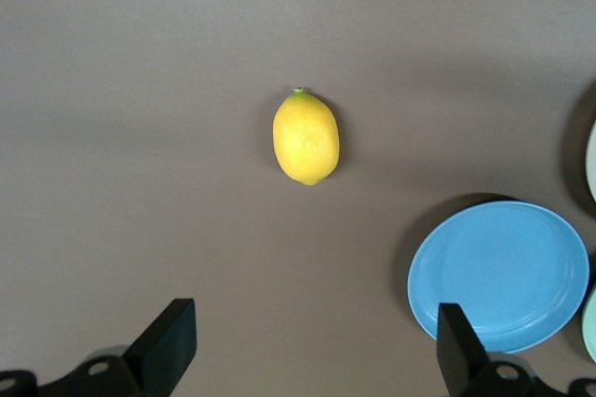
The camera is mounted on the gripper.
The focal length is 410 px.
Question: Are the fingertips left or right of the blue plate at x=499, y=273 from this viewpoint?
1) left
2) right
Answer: 1

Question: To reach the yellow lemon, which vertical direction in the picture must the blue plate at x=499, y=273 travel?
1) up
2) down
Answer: 1

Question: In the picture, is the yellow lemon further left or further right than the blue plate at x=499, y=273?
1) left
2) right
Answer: 1

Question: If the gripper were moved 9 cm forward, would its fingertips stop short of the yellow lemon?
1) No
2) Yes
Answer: 2

